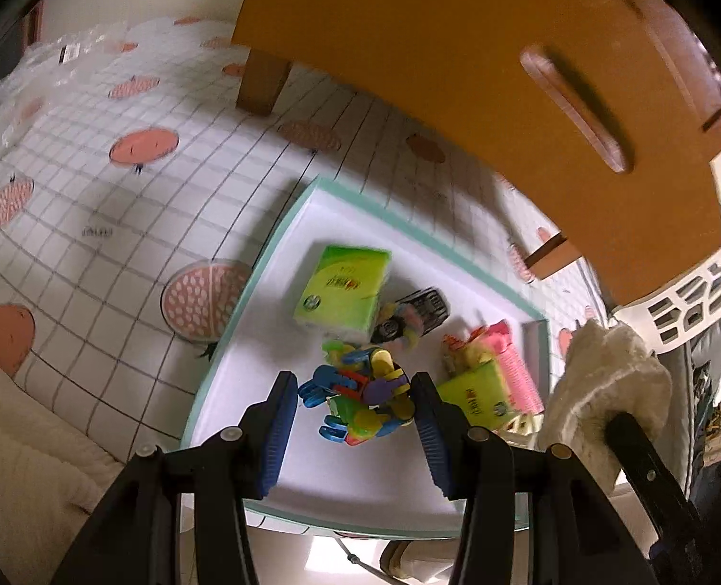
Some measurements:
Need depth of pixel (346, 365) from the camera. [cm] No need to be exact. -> 12 centimeters
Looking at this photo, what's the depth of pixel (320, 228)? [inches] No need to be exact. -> 9 inches
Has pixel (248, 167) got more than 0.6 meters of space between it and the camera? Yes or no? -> no
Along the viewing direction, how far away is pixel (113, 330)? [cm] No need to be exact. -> 14 centimeters
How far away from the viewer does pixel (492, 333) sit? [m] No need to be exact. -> 0.24 meters
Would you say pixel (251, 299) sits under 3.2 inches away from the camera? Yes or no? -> no
